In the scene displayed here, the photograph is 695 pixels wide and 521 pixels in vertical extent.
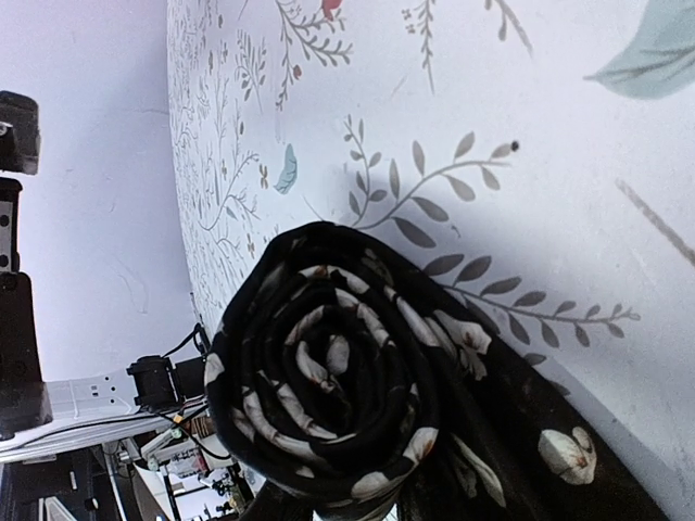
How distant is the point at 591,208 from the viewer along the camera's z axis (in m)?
0.044

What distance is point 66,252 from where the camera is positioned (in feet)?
1.873

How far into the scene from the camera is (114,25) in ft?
1.564

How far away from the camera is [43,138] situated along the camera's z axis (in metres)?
0.482

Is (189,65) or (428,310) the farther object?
(189,65)

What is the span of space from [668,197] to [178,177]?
23.55 inches

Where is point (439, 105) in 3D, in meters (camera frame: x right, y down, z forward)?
(0.017, -0.029, 0.064)

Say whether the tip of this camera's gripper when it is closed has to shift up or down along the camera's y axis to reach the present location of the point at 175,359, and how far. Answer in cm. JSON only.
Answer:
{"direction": "down", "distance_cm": 17.6}

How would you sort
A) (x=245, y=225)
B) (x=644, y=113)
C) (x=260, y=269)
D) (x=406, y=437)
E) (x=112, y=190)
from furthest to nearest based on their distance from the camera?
(x=112, y=190) > (x=245, y=225) > (x=260, y=269) > (x=406, y=437) > (x=644, y=113)

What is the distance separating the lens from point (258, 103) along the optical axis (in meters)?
0.147

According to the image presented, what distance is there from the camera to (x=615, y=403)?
0.143 feet

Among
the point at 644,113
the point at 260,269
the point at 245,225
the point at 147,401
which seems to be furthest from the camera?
the point at 147,401

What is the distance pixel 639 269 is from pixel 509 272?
0.076 ft

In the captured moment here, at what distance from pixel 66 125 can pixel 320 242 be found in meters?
0.684

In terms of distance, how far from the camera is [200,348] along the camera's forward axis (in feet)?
2.053

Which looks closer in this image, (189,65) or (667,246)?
(667,246)

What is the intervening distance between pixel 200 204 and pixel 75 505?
548.2 cm

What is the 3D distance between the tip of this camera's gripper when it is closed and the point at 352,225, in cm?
6.2

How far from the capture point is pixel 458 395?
6.1 centimetres

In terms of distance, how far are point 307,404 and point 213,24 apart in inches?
9.60

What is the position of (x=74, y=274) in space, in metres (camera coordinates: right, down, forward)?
(-0.540, 0.031, 0.591)

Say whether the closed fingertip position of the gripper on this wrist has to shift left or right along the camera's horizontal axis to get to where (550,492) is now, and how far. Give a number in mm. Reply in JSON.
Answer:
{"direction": "right", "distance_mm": 34}

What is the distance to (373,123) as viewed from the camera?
83 millimetres

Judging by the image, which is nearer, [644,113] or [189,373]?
[644,113]

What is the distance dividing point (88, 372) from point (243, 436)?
84.9 centimetres

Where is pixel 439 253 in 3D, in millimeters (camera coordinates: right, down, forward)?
(18, -1, 74)

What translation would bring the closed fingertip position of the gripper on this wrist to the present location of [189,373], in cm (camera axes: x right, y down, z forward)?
(-25.5, 13.2, 44.1)
